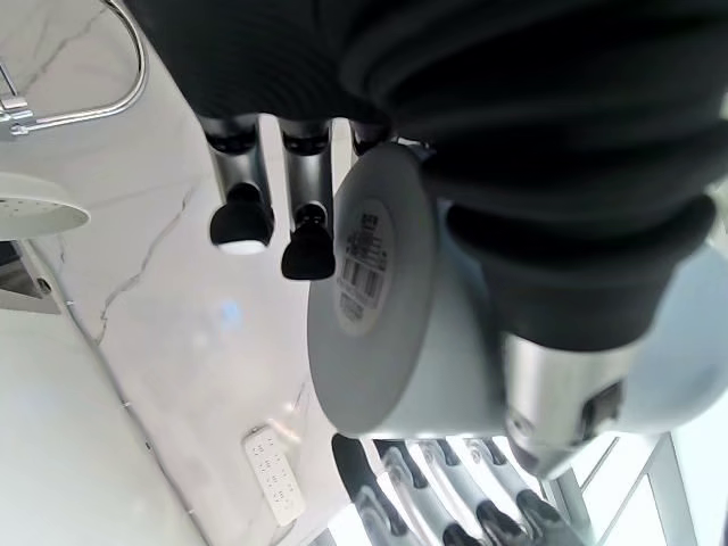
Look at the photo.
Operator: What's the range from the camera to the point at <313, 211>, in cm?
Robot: Relative to the camera, the point at <313, 211> sits at a depth of 12.7 centimeters.
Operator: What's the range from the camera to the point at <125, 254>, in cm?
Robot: The range from the camera to the point at <125, 254> is 66.9 centimeters.
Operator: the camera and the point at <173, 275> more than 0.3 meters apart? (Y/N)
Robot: Y
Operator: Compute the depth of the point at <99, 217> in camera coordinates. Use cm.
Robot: Along the camera's viewing axis, the point at <99, 217> is 65.3 centimeters out.
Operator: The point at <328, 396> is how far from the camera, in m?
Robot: The camera is separated from the point at <328, 396> by 0.125 meters.
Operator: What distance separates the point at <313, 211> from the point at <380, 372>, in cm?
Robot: From the point at <313, 211> to the point at <380, 372> it is 6.4 centimeters.
